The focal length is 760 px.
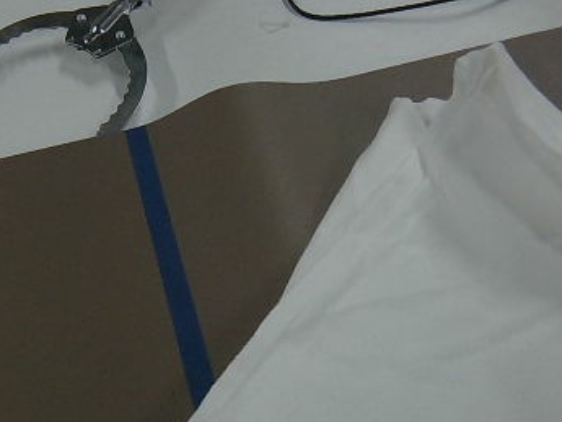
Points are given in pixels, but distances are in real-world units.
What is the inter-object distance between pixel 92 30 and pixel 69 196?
0.23 m

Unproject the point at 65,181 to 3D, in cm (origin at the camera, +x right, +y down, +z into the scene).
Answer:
(-9.7, -1.3, 34.1)

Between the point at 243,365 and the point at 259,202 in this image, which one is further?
the point at 259,202

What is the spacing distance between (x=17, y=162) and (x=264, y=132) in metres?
0.12

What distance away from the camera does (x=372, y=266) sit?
1.014 feet

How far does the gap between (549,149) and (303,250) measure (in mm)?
122

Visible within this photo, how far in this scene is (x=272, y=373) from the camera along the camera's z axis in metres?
0.28

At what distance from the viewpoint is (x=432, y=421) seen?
26.8cm

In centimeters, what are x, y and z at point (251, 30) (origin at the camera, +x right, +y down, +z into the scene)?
(-2.2, -13.1, 56.5)

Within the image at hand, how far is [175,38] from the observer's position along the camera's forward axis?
56.2 cm

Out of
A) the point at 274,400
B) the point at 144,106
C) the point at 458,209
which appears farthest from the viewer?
the point at 144,106

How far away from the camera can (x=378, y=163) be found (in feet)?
1.13

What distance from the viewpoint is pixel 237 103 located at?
359mm

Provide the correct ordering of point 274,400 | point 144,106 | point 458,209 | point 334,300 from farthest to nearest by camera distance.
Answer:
point 144,106 → point 458,209 → point 334,300 → point 274,400

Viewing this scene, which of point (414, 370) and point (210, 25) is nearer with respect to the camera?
point (414, 370)

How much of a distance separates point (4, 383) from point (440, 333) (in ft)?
0.55

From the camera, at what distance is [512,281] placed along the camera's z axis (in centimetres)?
30.4

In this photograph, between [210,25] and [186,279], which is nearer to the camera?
[186,279]

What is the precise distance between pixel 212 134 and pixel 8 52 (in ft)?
0.89

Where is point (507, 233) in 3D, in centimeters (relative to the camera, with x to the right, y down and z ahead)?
(9.3, 1.0, 31.8)

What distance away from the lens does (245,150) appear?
0.35 metres

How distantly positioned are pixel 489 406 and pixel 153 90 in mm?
341

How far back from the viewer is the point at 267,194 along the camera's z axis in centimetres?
33.2
